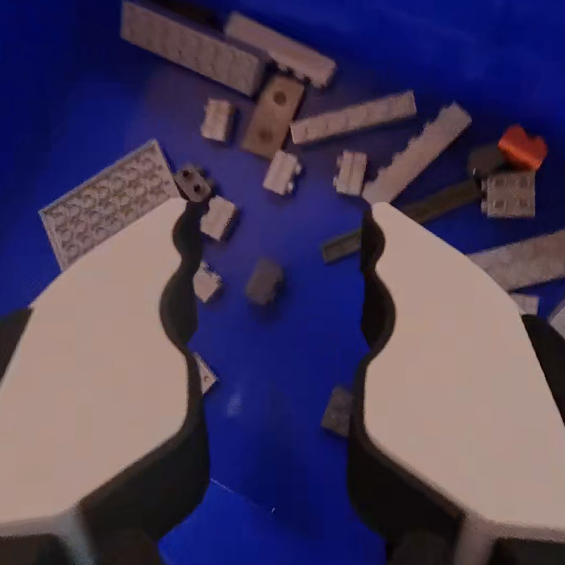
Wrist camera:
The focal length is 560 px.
what depth is the studded grey plate near (102, 202) at
Round it. Answer: 0.24 m.
please estimate depth for point (116, 161)
Round it. Answer: 0.25 m.
What's the distance to point (88, 192) from the camera position? Round it. Answer: 0.25 m.
Estimate the distance between the camera and point (165, 499). Round it. Answer: 0.07 m.
What is the direct line distance between point (116, 161) and the studded grey plate near (102, 202)? Round it. Answer: 0.02 m.
